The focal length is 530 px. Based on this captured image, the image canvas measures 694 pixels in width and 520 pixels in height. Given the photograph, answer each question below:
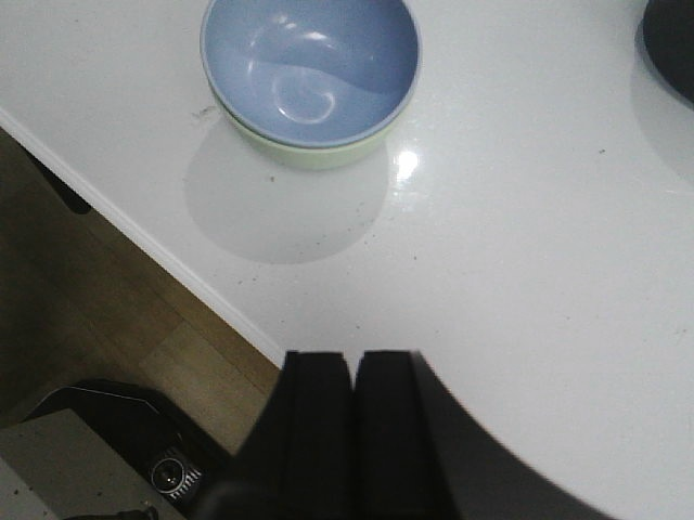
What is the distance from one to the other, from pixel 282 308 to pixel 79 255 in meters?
1.025

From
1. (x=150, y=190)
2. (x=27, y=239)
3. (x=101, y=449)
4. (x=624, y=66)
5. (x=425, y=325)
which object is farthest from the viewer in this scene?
(x=27, y=239)

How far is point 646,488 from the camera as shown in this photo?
311 millimetres

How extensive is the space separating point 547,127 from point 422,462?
0.377 meters

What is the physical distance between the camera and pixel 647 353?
0.342m

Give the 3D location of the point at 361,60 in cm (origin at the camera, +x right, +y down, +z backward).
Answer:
(1.3, -13.3, -38.1)

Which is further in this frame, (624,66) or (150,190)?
(624,66)

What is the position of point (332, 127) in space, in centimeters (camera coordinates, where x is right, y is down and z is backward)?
(-0.8, -8.4, -37.4)

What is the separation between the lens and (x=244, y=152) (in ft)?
1.256

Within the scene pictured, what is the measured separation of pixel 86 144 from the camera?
377 millimetres

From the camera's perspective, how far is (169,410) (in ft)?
3.478

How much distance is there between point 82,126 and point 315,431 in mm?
367

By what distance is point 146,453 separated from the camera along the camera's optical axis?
925 mm

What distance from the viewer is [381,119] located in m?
0.352

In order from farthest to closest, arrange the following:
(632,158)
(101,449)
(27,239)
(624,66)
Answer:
(27,239)
(101,449)
(624,66)
(632,158)

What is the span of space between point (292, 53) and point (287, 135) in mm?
64

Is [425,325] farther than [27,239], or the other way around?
[27,239]

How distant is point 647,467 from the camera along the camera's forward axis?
315 millimetres

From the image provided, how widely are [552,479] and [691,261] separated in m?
0.182

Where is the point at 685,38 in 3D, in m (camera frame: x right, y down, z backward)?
(0.255, -0.156, -0.400)

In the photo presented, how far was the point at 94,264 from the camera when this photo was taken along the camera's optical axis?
1.197 metres

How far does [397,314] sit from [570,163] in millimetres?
178

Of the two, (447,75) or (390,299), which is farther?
(447,75)
